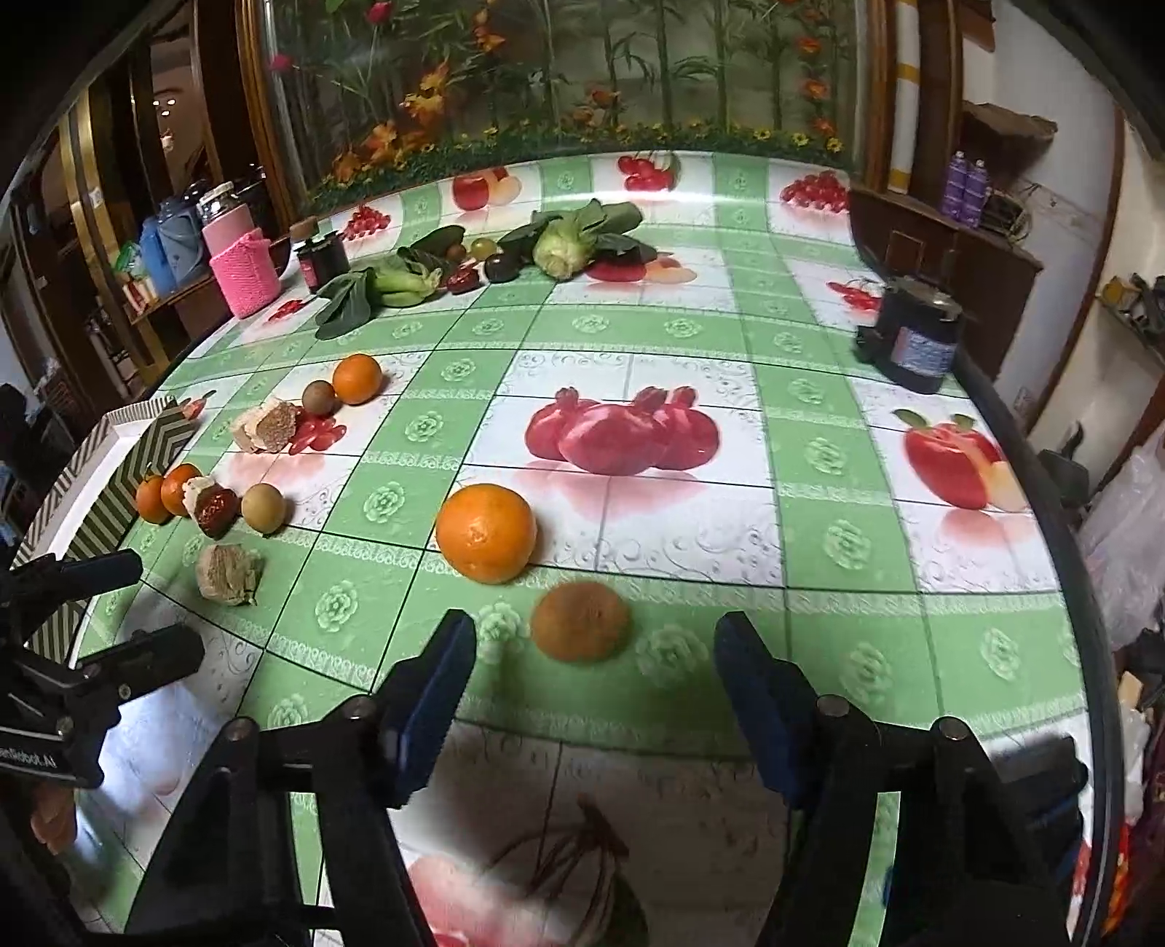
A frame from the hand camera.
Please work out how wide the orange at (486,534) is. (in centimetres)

Somewhere near 3.4 cm.

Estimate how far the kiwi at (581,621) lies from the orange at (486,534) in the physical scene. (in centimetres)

Around 4.0 cm.

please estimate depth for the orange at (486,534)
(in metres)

Somewhere near 0.137 m.

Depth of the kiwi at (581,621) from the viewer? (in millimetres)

Roughly 130 mm.

